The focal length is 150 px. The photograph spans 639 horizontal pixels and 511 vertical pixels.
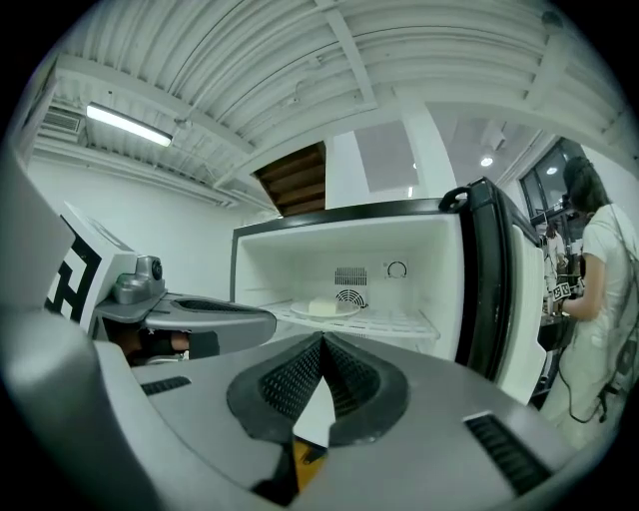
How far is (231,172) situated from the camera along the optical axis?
2630 millimetres

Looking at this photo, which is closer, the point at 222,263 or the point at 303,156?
the point at 303,156

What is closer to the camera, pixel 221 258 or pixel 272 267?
pixel 272 267

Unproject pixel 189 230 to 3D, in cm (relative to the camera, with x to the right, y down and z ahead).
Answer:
(-334.6, -74.8, 315.9)

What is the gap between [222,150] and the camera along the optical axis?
2.285 m

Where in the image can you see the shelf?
[399, 322]

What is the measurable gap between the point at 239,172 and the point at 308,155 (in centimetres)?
147.3

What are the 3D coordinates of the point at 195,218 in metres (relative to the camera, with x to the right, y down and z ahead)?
(-3.263, -1.080, 3.260)

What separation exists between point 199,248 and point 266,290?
428.1cm

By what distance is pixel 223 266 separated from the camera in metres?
4.060

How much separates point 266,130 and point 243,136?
0.452 m

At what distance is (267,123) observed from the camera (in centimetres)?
187.5

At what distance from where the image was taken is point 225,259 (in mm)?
4121

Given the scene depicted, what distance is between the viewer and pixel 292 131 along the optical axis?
1885mm

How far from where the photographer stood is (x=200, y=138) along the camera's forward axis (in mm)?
1872

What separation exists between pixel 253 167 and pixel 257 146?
16.40 inches

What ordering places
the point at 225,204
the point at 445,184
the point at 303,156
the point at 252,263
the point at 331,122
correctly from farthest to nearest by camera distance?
the point at 225,204, the point at 303,156, the point at 331,122, the point at 445,184, the point at 252,263

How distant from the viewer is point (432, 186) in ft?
3.418
